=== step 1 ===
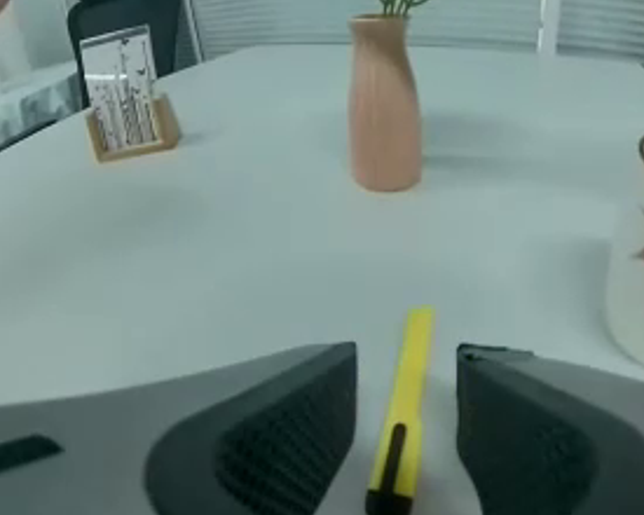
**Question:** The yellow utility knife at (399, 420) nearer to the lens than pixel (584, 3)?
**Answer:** yes

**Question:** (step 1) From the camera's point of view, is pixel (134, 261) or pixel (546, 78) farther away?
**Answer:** pixel (546, 78)

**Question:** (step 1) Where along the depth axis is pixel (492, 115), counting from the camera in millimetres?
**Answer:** The depth is 347 mm.

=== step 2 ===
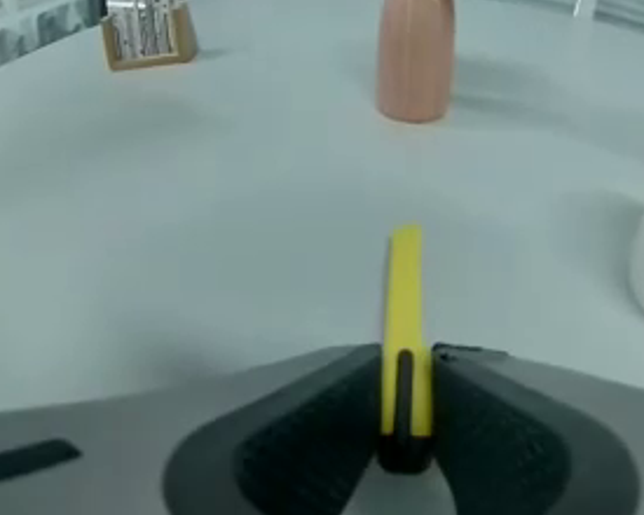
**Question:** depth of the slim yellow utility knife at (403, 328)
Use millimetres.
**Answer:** Somewhere near 127 mm.

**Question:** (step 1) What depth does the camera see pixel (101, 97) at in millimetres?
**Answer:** Around 381 mm.

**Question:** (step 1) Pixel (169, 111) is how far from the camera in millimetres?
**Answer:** The depth is 400 mm.

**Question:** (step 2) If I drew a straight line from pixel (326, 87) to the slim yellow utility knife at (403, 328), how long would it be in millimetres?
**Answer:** ~237 mm

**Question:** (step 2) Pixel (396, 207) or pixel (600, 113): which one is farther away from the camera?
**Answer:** Farther: pixel (600, 113)

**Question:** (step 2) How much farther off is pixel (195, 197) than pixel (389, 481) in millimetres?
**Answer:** It's 97 mm farther away.

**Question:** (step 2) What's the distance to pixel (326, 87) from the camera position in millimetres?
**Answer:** I'd say 286 mm.

